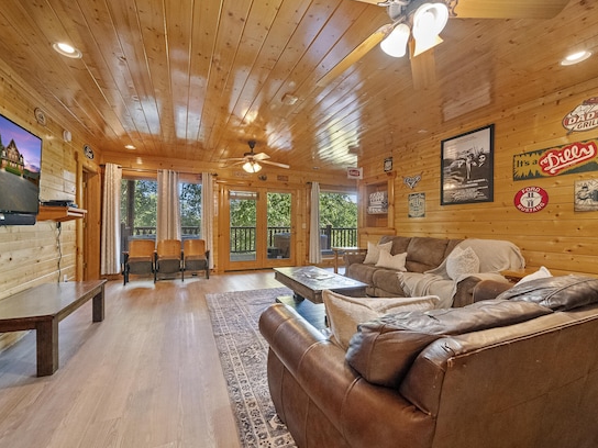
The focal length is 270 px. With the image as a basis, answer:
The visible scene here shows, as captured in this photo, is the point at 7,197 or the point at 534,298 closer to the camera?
the point at 534,298

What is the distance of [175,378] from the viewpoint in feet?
5.91

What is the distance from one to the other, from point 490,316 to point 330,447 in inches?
28.5

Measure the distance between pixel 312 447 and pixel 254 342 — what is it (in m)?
1.39

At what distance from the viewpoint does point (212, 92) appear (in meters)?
2.62

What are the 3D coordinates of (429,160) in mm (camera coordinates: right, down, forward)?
(1934, -951, 4181)

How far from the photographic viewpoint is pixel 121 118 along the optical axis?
10.4ft

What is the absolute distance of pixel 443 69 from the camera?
235 cm

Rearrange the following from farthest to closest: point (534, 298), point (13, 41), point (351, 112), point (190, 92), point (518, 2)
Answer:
point (351, 112)
point (190, 92)
point (13, 41)
point (518, 2)
point (534, 298)

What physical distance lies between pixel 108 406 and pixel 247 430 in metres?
0.87

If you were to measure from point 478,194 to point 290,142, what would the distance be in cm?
267

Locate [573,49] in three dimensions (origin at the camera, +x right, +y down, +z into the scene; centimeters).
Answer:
(205, -131, 218)

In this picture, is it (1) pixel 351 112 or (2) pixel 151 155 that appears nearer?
(1) pixel 351 112

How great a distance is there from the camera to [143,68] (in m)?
2.17

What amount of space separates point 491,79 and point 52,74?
396 cm

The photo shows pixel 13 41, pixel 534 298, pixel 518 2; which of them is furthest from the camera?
pixel 13 41

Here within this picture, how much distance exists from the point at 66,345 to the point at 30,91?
2441 mm

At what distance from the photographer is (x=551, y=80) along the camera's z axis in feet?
8.67

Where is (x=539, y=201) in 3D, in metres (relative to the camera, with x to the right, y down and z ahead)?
(2.53, -0.24, 3.03)

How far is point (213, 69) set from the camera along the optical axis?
222 cm

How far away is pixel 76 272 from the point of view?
357 cm

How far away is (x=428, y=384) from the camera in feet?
2.33
